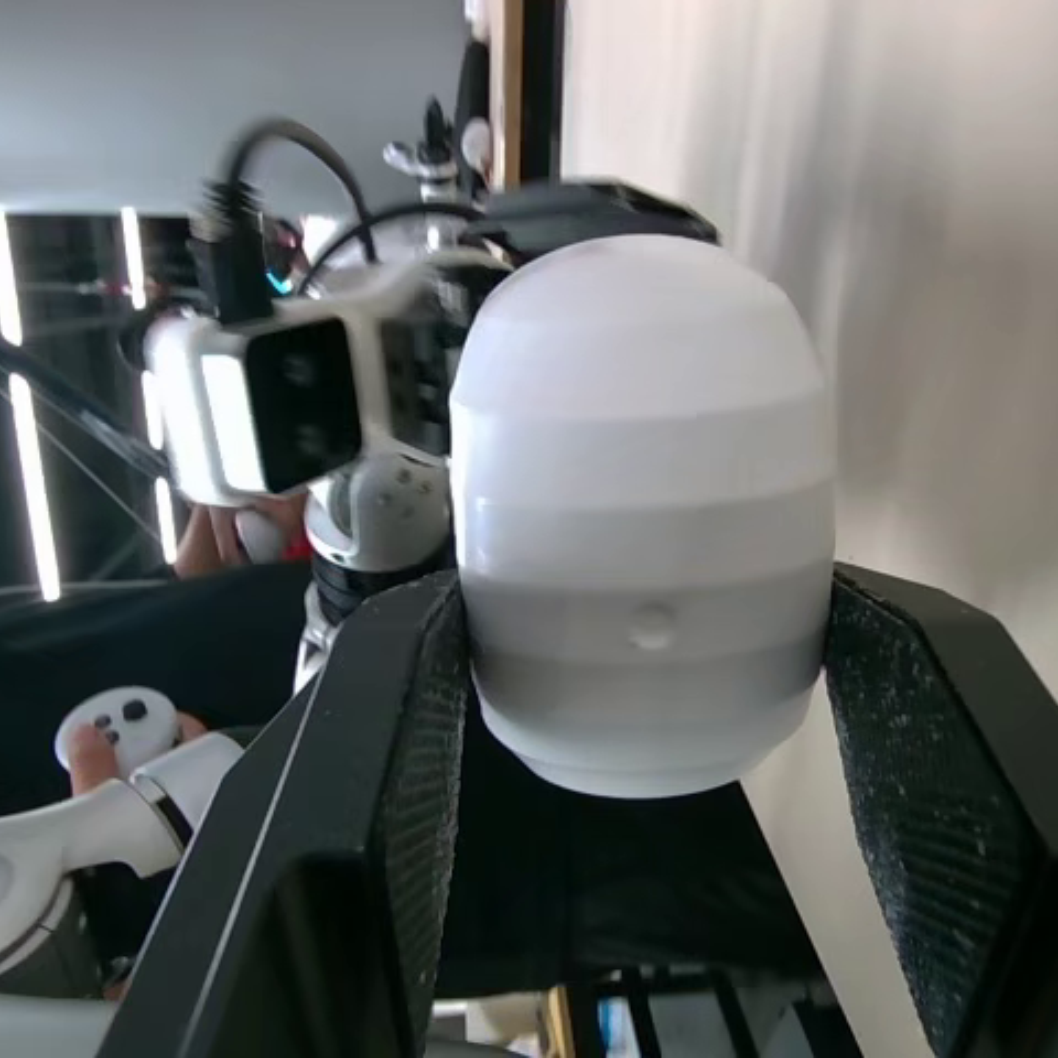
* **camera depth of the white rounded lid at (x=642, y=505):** 8.3 cm
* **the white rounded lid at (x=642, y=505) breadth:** 4.0 cm
